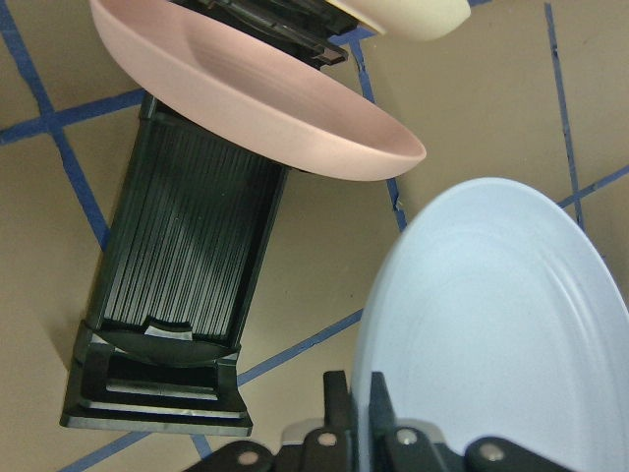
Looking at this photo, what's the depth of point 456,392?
19.4 cm
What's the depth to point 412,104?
42.0 cm
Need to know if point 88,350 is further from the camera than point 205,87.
yes
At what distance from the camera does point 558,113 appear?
50.6 cm
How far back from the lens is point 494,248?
20.4 cm
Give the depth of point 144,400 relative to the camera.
28.6 cm
